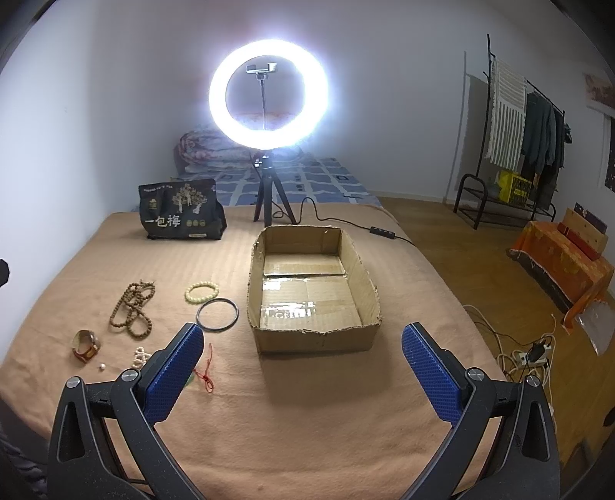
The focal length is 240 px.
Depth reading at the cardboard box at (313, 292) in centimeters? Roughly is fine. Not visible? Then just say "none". 40 centimetres
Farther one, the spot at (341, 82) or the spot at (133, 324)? the spot at (341, 82)
